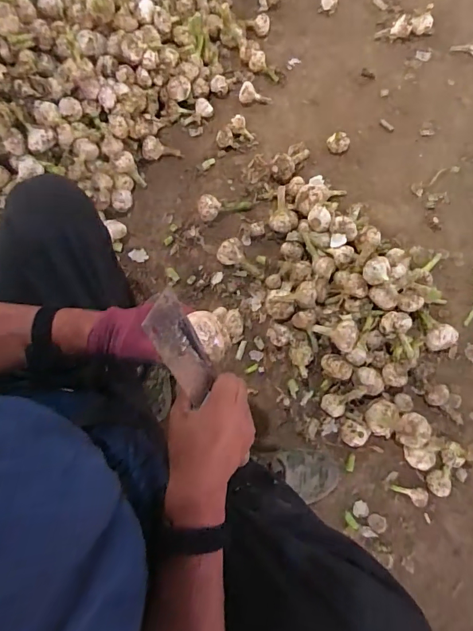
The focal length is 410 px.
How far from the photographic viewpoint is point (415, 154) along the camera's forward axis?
3.451 ft

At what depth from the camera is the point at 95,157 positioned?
1003 mm

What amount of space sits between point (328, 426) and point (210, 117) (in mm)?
871

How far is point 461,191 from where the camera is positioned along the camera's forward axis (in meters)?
1.02

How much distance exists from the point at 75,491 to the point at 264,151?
0.95 m

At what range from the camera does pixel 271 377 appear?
2.927ft

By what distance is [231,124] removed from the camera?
106.5cm

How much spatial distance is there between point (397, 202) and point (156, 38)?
0.78m

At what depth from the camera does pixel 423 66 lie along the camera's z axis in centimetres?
115.5

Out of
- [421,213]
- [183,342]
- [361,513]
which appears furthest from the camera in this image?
[421,213]

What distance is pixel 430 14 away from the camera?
113.0cm

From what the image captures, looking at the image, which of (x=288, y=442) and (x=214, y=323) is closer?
(x=214, y=323)

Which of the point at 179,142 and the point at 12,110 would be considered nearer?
the point at 12,110

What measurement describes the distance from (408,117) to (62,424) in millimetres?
1174

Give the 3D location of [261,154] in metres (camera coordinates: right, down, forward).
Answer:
(0.070, -0.445, 1.074)

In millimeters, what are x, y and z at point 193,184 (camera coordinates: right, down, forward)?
(-113, -354, 1063)

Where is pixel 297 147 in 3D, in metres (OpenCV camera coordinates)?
(0.167, -0.459, 1.055)

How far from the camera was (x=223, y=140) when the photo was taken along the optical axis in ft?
3.52

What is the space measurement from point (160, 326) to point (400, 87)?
1165 mm

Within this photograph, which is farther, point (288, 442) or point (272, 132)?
point (272, 132)

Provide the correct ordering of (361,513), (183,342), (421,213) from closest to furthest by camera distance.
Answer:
(183,342)
(361,513)
(421,213)

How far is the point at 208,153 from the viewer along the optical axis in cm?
109.1

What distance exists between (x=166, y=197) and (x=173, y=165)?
9.9 cm
